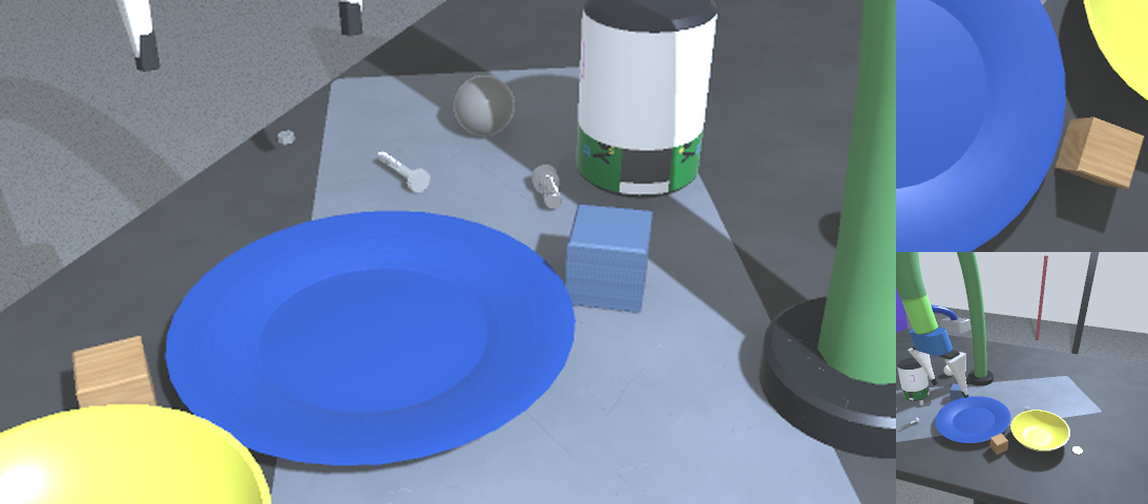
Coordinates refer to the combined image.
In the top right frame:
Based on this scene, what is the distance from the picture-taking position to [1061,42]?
27.6cm

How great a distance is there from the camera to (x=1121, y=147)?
0.827 ft

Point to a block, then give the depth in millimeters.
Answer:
[1100,152], 248 millimeters

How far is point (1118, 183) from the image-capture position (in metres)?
0.251

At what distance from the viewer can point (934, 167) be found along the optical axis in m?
0.243

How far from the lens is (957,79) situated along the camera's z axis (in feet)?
0.818
